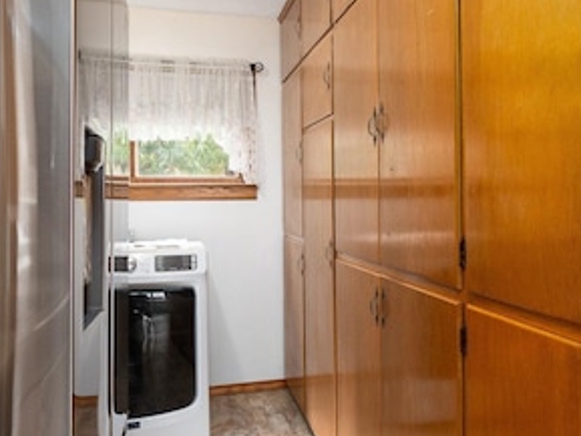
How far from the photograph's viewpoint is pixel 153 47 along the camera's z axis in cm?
378

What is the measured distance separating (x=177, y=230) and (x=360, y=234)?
193 centimetres

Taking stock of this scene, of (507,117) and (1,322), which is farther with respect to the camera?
(507,117)

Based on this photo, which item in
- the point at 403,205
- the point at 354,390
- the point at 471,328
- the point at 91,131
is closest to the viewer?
the point at 91,131

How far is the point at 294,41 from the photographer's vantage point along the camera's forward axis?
337 cm

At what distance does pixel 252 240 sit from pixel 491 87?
285cm

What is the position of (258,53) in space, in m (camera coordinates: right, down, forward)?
(-0.19, -1.09, 3.89)

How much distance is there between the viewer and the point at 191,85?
380 centimetres

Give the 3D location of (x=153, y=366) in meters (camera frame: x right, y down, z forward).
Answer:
(-0.65, 0.74, 3.01)

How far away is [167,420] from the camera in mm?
2964

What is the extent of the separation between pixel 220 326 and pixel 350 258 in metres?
1.80

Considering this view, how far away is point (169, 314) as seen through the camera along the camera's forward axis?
3.05 meters

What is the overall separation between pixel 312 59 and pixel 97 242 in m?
1.87

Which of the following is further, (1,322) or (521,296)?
(521,296)

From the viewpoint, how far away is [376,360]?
1992 mm

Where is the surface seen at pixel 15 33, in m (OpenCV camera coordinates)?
(-0.37, -0.25, 0.85)

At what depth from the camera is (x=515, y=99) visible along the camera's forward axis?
42.3 inches

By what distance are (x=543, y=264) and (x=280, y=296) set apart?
3.01 metres

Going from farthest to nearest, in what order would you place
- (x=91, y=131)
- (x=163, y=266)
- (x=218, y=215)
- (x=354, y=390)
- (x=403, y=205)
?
(x=218, y=215) > (x=163, y=266) > (x=354, y=390) > (x=403, y=205) > (x=91, y=131)

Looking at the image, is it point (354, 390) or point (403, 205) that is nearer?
point (403, 205)

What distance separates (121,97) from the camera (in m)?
1.49

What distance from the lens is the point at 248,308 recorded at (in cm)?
391

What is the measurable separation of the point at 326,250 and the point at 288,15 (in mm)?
1639
